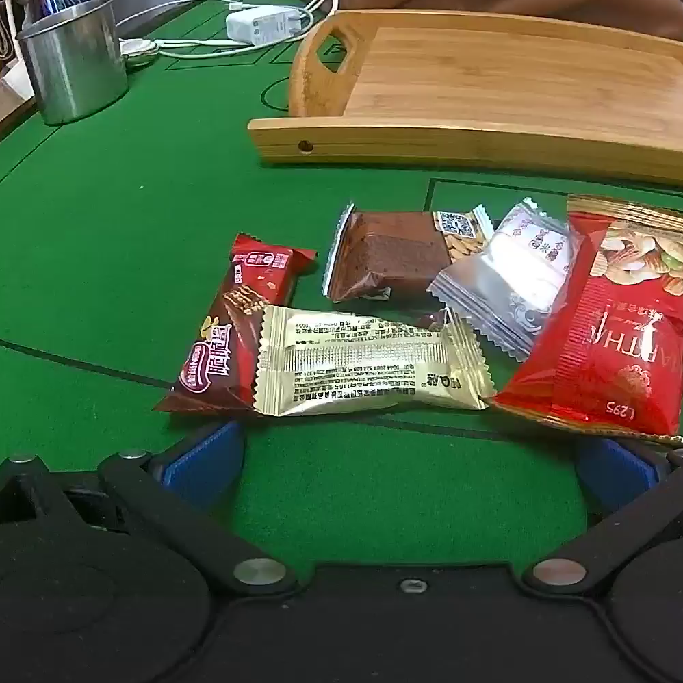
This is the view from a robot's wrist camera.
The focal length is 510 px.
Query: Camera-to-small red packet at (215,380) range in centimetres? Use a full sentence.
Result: From the lens, the small red packet at (215,380) is about 15.6 cm away.
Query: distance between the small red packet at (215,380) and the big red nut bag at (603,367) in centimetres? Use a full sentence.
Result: The direct distance between the small red packet at (215,380) and the big red nut bag at (603,367) works out to 11.9 cm.
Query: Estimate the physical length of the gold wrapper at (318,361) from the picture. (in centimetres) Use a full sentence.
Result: In the real world, the longest dimension of the gold wrapper at (318,361) is about 7.6 cm.
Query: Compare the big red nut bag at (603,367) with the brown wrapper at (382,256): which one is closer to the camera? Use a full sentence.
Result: Of the big red nut bag at (603,367) and the brown wrapper at (382,256), the camera is closer to the big red nut bag.
